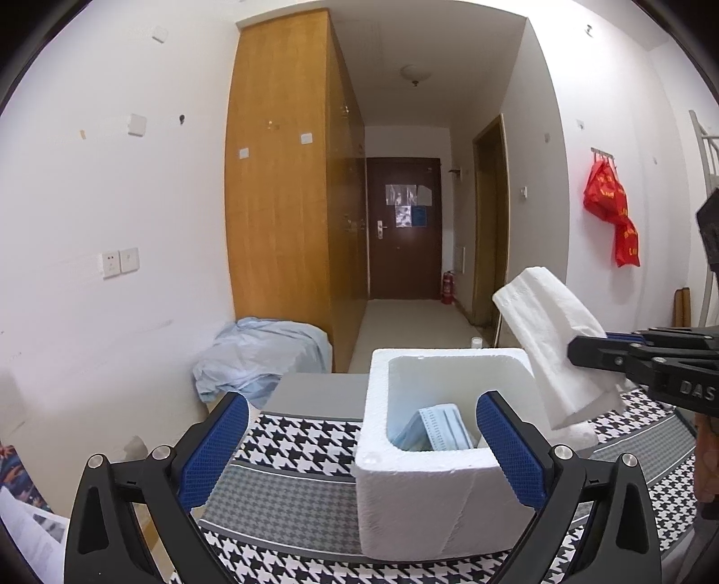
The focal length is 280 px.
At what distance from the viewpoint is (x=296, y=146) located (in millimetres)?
1202

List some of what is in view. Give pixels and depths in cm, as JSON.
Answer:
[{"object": "blue face mask", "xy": [438, 427], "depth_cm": 25.2}, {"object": "towel", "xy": [551, 345], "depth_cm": 14.9}, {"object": "houndstooth cloth", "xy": [296, 438], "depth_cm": 38.0}, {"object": "foam box", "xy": [431, 485], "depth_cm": 14.2}]

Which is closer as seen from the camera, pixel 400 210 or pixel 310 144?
pixel 310 144

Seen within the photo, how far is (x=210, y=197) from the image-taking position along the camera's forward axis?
3.877ft

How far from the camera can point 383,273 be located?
3888mm

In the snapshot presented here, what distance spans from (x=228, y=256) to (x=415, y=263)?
112.67 inches

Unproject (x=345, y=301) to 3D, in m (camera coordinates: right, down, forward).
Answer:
(-0.111, -0.076, 1.942)

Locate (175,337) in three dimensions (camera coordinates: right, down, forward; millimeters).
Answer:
(-794, 105, 981)

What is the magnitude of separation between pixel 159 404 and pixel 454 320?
2.93m

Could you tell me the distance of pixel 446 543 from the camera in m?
0.17

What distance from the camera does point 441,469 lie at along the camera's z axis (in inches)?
5.43

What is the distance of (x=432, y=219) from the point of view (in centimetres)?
361.0

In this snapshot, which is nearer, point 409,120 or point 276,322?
point 276,322

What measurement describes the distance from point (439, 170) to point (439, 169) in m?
0.02

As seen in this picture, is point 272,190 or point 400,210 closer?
point 272,190

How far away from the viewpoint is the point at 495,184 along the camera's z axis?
91.36 inches

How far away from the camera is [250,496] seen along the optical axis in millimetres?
267

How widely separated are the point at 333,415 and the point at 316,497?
169mm
